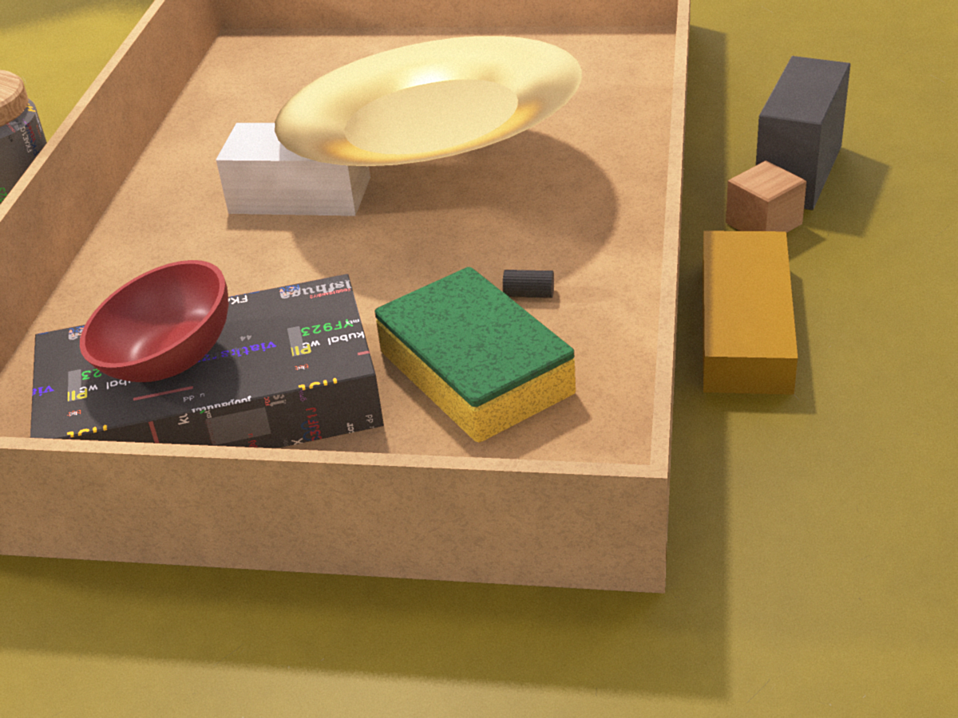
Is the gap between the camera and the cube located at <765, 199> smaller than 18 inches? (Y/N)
N.
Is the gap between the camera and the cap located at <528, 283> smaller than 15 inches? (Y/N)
N.
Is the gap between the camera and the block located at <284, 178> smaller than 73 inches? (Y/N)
Y.
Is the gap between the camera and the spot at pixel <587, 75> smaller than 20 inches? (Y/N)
N.
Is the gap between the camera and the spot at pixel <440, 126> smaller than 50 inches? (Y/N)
Y.
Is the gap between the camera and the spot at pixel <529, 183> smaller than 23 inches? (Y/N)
N.
